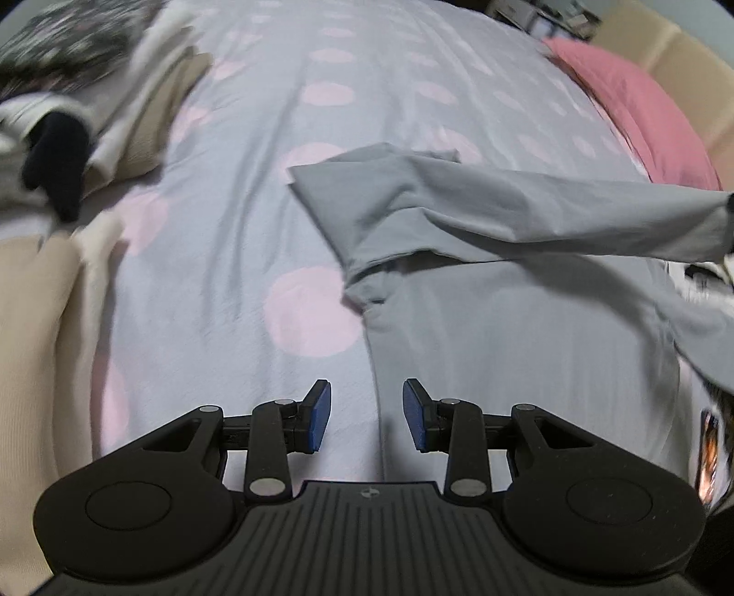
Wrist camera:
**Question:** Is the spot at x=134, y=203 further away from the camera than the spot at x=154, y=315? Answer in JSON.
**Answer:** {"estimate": true}

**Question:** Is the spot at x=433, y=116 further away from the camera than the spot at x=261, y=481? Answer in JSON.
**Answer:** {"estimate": true}

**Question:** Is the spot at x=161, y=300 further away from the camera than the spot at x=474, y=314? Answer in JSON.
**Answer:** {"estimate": false}

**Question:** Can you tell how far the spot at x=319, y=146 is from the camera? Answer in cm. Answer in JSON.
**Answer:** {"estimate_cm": 31.9}

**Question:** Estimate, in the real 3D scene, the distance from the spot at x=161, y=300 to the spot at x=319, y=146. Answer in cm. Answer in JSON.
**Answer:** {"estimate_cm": 21.4}

